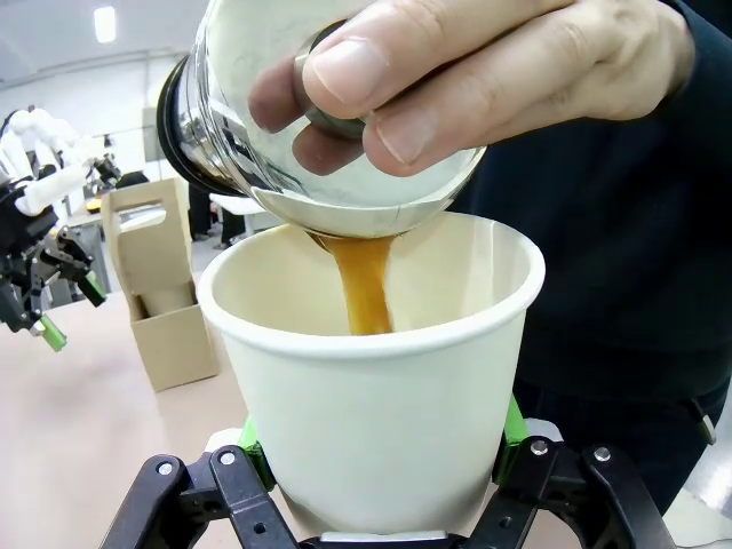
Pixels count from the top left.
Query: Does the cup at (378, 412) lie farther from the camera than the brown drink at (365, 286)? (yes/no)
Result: No.
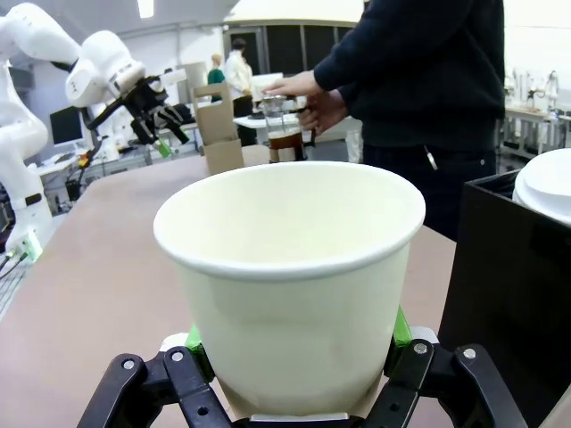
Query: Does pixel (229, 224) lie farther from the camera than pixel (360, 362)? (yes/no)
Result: Yes.
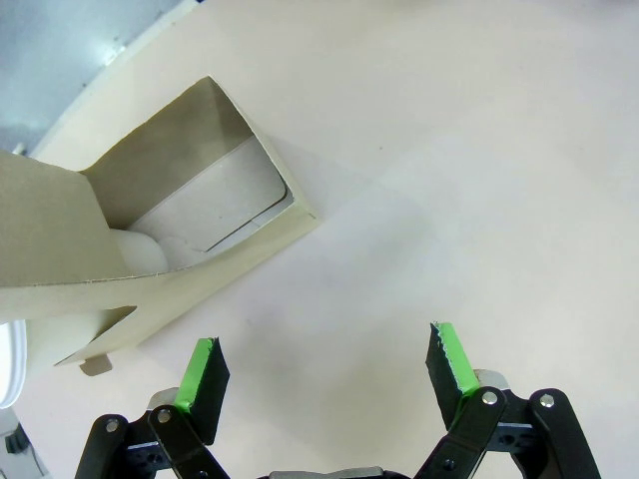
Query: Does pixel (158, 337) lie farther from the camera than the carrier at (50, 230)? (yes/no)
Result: Yes.
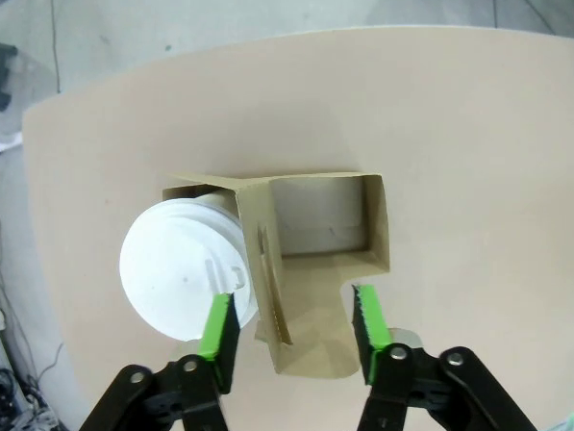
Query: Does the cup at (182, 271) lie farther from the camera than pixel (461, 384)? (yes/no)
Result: Yes.
